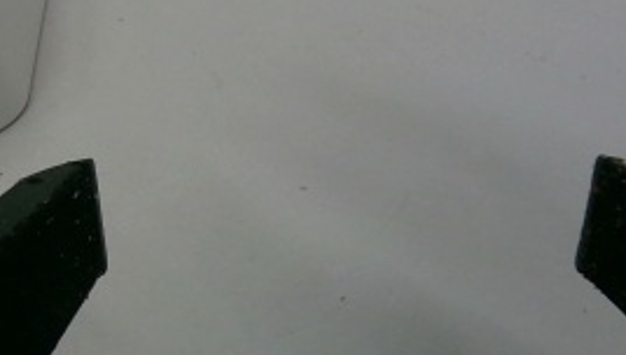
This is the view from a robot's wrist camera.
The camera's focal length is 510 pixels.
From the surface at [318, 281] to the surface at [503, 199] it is 59 millimeters.
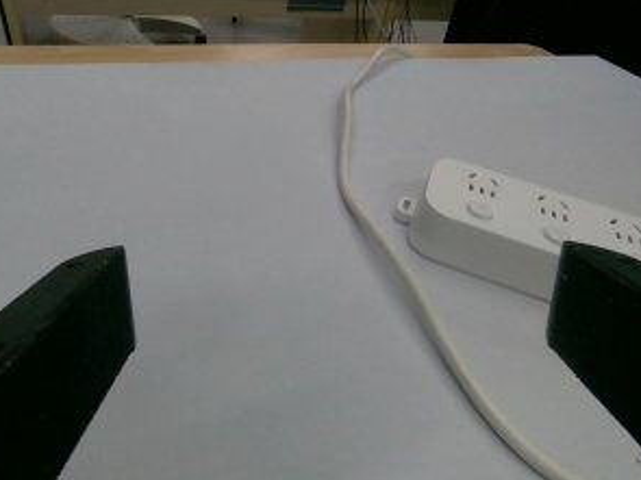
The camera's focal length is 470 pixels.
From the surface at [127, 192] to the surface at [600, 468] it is 263 millimeters.
